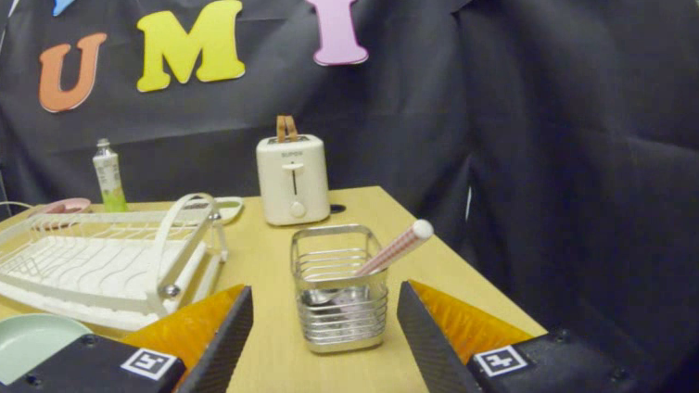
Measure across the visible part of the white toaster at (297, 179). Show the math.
Physical size ≈ 11.9 cm
Endpoints: (260, 183), (326, 176)
Size in the image = √((326 − 260)² + (183 − 176)²) = 66 px
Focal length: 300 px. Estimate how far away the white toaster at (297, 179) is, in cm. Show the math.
Depth = focal length × physical size / size in the image = 300 × 11.9 / 66 = 54.1 cm
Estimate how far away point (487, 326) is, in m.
0.09
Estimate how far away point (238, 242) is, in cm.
48.4
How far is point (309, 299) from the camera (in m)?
0.21
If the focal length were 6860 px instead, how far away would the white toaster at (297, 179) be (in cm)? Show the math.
Depth = focal length × physical size / size in the image = 6860 × 11.9 / 66 = 1236.9 cm
